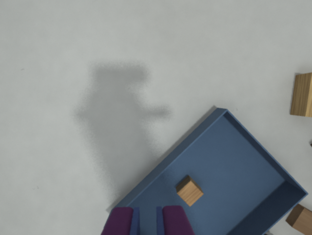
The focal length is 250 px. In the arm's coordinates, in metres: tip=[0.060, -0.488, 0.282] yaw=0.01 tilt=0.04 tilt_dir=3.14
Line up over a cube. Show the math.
Cube: at (189, 191)
Where the gripper would land: (157, 129)
Offset right in the picture ≈ 0.046 m
Offset up in the picture ≈ -0.088 m
Picture right, in the arm's axes = (cos(yaw), sin(yaw)) = (cos(0.01), sin(0.01)) = (1.000, 0.010)
Picture up, in the arm's axes = (-sin(yaw), cos(yaw)) = (-0.010, 1.000)
Move = offset right × picture right + offset up × picture up = 0.046 × (1.000, 0.010) + (-0.088) × (-0.010, 1.000) = (0.047, -0.088) m
Target = tip + move = (0.060, -0.488) + (0.047, -0.088) = (0.107, -0.576) m
Length of the move = √(0.047² + (-0.088)²) = 0.100 m
Lined up to begin with (within 0.02 m)? 0.100 ≥ 0.02, so no
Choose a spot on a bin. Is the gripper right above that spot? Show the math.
Bin: at (224, 179)
Where the gripper would land: (157, 129)
Offset right in the picture ≈ 0.104 m
Offset up in the picture ≈ -0.081 m
Picture right, in the arm's axes = (cos(yaw), sin(yaw)) = (cos(0.01), sin(0.01)) = (1.000, 0.010)
Picture up, in the arm's axes = (-sin(yaw), cos(yaw)) = (-0.010, 1.000)
Move = offset right × picture right + offset up × picture up = 0.104 × (1.000, 0.010) + (-0.081) × (-0.010, 1.000) = (0.105, -0.080) m
Target = tip + move = (0.060, -0.488) + (0.105, -0.080) = (0.165, -0.568) m
Length of the move = √(0.105² + (-0.080)²) = 0.132 m
Lined up (within 0.02 m)? 0.132 ≥ 0.02, so no
